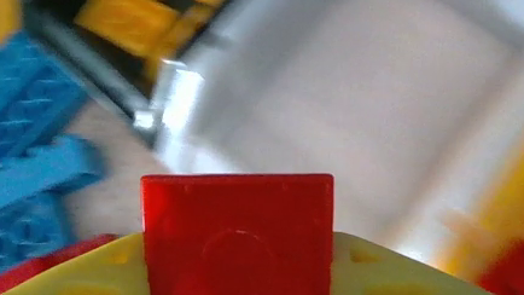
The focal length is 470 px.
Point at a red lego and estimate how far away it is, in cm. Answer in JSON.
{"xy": [238, 243], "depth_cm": 7.0}
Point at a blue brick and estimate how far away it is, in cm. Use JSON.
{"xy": [29, 230], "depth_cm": 24.7}
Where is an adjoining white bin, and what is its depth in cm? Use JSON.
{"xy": [394, 55], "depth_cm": 26.7}
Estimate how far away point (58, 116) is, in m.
0.265
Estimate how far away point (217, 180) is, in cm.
7.1
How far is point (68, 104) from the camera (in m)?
0.265
